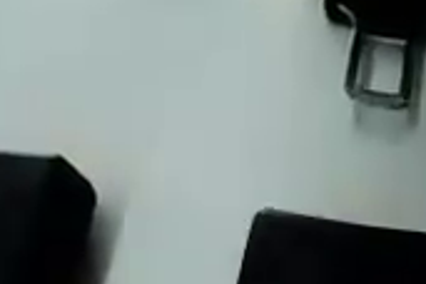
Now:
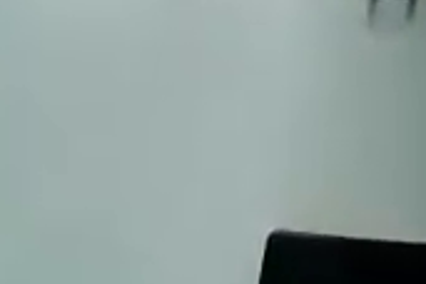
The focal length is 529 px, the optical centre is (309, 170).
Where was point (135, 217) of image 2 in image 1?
out of view
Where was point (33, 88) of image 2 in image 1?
out of view
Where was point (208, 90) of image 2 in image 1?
out of view
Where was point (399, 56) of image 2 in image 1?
out of view
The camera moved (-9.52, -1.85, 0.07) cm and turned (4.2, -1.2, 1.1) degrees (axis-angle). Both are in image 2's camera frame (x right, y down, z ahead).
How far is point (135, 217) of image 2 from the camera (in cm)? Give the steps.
Same point in image 1: out of view, so can't triangulate
Depth ≈ 17.3 cm
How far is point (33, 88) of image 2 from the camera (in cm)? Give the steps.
Same point in image 1: out of view, so can't triangulate
Depth ≈ 21.1 cm
